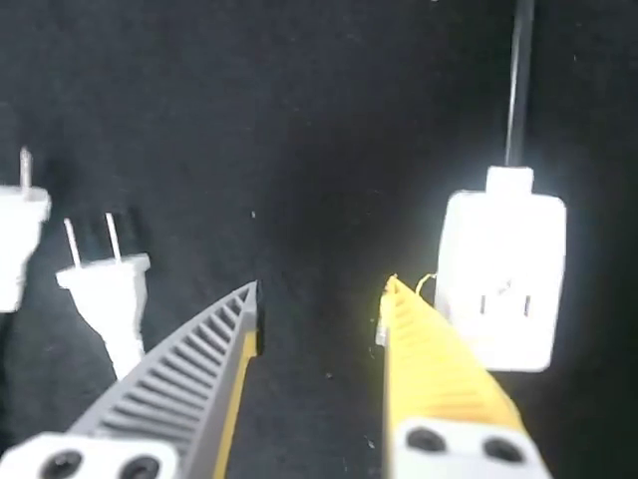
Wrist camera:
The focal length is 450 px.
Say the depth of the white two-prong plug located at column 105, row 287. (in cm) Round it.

~14 centimeters.

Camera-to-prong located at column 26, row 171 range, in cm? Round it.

~13 centimeters.

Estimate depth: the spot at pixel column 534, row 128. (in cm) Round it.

~14 centimeters.

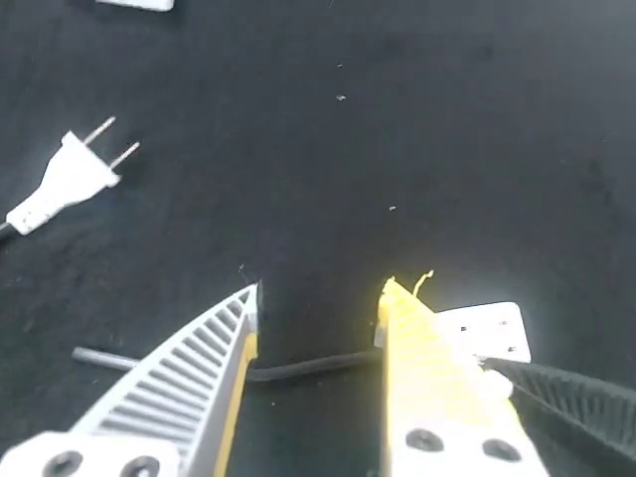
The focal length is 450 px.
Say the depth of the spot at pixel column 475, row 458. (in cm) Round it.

~7 centimeters.

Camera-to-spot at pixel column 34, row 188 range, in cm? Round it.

~18 centimeters.

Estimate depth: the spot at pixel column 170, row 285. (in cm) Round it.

~18 centimeters.

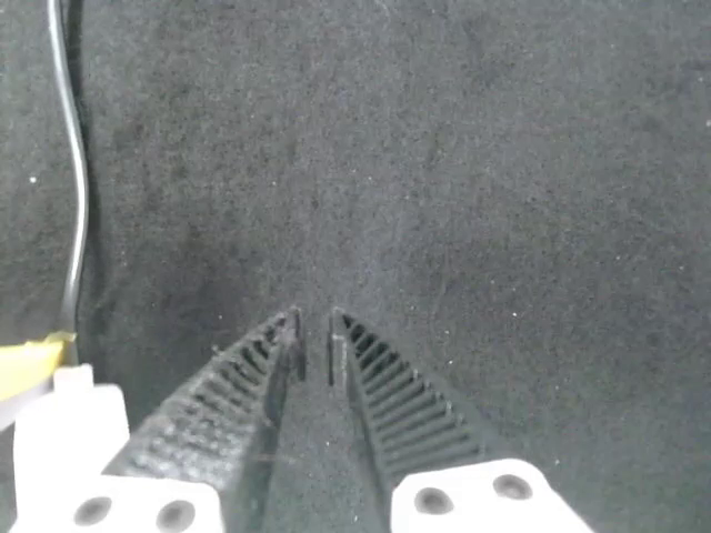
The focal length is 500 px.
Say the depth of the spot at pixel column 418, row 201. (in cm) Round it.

~16 centimeters.

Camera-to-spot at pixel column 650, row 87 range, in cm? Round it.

~16 centimeters.

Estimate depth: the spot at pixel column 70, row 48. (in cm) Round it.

~18 centimeters.

